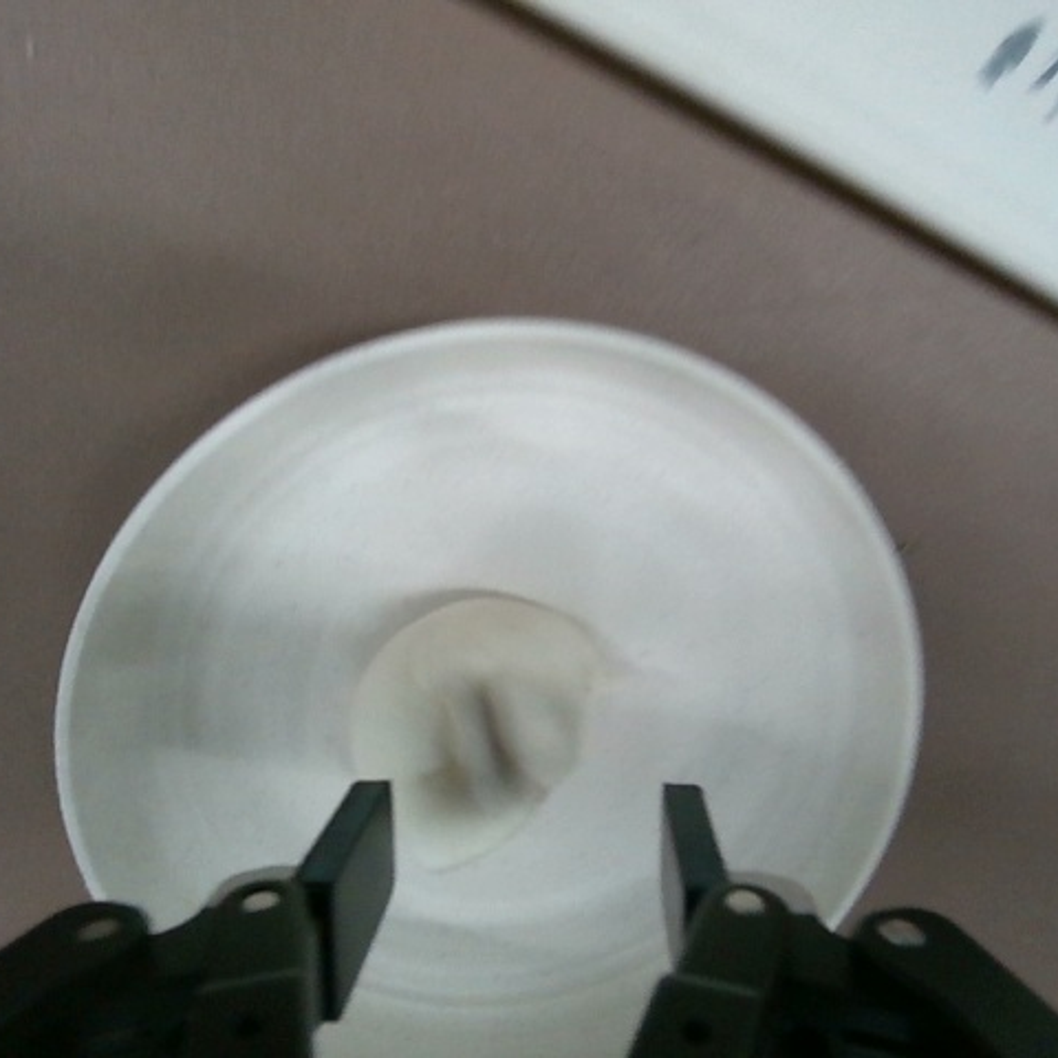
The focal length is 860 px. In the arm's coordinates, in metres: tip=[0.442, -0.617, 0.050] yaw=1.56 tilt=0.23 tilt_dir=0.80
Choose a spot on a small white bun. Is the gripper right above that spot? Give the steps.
Small white bun: pixel (472, 715)
Spot straight below the gripper: (503, 747)
Offset right in the image: about -0.007 m
Offset up in the image: about 0.009 m
Image right, in the arm's axes = (cos(yaw), sin(yaw)) = (cos(1.56), sin(1.56)) = (0.011, 1.000)
Image up, in the arm's axes = (-sin(yaw), cos(yaw)) = (-1.000, 0.011)
Move = offset right * image right + offset up * image up = -0.007 * (0.011, 1.000) + 0.009 * (-1.000, 0.011) = (-0.009, -0.007) m
Target = tip + move = (0.442, -0.617) + (-0.009, -0.007) = (0.433, -0.624) m
Length of the move = sqrt((-0.009)^2 + (-0.007)^2) = 0.011 m
Lined up (within 0.02 m)? 0.011 < 0.02, so yes
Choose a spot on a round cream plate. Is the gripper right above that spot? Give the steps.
Round cream plate: pixel (221, 554)
Spot straight below the gripper: (503, 747)
Offset right in the image: about -0.059 m
Offset up in the image: about 0.053 m
Image right, in the arm's axes = (cos(yaw), sin(yaw)) = (cos(1.56), sin(1.56)) = (0.011, 1.000)
Image up, in the arm's axes = (-sin(yaw), cos(yaw)) = (-1.000, 0.011)
Move = offset right * image right + offset up * image up = -0.059 * (0.011, 1.000) + 0.053 * (-1.000, 0.011) = (-0.054, -0.058) m
Target = tip + move = (0.442, -0.617) + (-0.054, -0.058) = (0.388, -0.675) m
Length of the move = sqrt((-0.054)^2 + (-0.058)^2) = 0.079 m
Lined up (within 0.02 m)? 0.079 >= 0.02, so no
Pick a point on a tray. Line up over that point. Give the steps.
Tray: pixel (968, 113)
Spot straight below the gripper: (503, 747)
Offset right in the image: about 0.112 m
Offset up in the image: about 0.145 m
Image right, in the arm's axes = (cos(yaw), sin(yaw)) = (cos(1.56), sin(1.56)) = (0.011, 1.000)
Image up, in the arm's axes = (-sin(yaw), cos(yaw)) = (-1.000, 0.011)
Move = offset right * image right + offset up * image up = 0.112 * (0.011, 1.000) + 0.145 * (-1.000, 0.011) = (-0.144, 0.114) m
Target = tip + move = (0.442, -0.617) + (-0.144, 0.114) = (0.298, -0.503) m
Length of the move = sqrt((-0.144)^2 + 0.114^2) = 0.184 m
Lined up to begin with (within 0.02 m)? 0.184 >= 0.02, so no
